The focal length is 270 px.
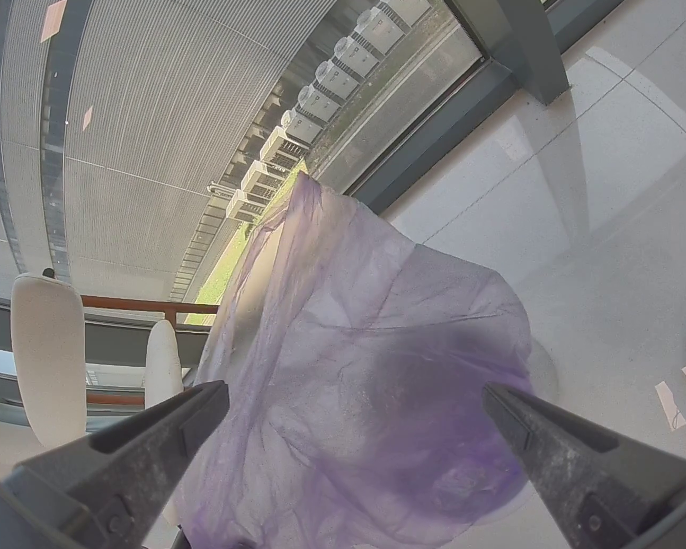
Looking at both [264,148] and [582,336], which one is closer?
[582,336]

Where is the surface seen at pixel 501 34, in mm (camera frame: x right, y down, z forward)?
(236, -356, 282)

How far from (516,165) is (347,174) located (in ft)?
1.260

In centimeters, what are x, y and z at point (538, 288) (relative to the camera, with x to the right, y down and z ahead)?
(31.0, 2.6, 37.8)

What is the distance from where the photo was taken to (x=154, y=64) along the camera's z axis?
33.1cm

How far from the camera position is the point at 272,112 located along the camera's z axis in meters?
0.473

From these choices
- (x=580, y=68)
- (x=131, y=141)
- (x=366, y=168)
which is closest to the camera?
(x=580, y=68)

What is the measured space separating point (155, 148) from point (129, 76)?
0.158 m

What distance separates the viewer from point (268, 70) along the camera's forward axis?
0.400m

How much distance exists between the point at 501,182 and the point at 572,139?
0.148m

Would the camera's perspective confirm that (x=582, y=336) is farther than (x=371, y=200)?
No

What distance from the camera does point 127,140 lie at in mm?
429

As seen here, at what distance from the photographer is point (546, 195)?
374 millimetres

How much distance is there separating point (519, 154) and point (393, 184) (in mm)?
269

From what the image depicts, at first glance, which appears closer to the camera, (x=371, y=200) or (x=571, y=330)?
(x=571, y=330)

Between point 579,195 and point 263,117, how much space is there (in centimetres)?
58.3

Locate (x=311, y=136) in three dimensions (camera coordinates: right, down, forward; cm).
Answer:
(-7.0, -29.1, 54.3)

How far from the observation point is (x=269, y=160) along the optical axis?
57.3 centimetres

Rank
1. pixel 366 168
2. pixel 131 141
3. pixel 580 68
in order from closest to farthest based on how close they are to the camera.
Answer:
pixel 580 68, pixel 131 141, pixel 366 168

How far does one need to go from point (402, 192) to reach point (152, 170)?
1.841 ft

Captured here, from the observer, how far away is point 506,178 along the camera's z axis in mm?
429

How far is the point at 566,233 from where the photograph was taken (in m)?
0.349

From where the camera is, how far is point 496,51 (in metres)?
0.353
